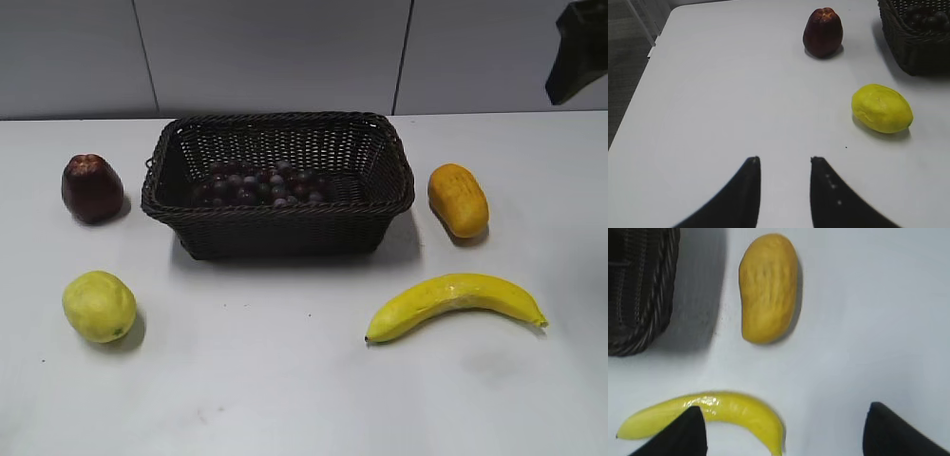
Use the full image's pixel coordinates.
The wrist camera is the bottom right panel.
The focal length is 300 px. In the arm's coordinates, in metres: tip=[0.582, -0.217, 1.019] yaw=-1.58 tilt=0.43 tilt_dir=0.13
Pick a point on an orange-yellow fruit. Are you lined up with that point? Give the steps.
Orange-yellow fruit: at (768, 287)
Spot straight below the gripper: (795, 389)
Offset right in the image ≈ -0.024 m
Offset up in the image ≈ 0.101 m
Image right, in the arm's axes = (cos(yaw), sin(yaw)) = (cos(-1.58), sin(-1.58)) = (-0.009, -1.000)
Image up, in the arm's axes = (-sin(yaw), cos(yaw)) = (1.000, -0.009)
Move = offset right × image right + offset up × image up = -0.024 × (-0.009, -1.000) + 0.101 × (1.000, -0.009) = (0.101, 0.023) m
New position = tip + move = (0.582, -0.217) + (0.101, 0.023) = (0.683, -0.194) m
Length of the move = √(0.101² + 0.023²) = 0.104 m
Lined up (within 0.02 m)? 0.104 ≥ 0.02, so no
